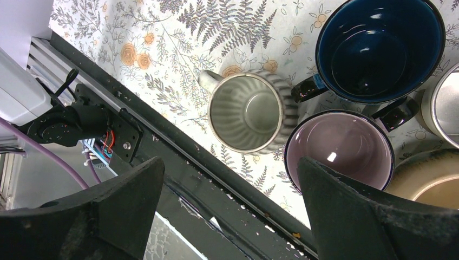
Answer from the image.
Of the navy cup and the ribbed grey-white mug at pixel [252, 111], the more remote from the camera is the ribbed grey-white mug.
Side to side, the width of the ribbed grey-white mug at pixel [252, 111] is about 9.8 centimeters.
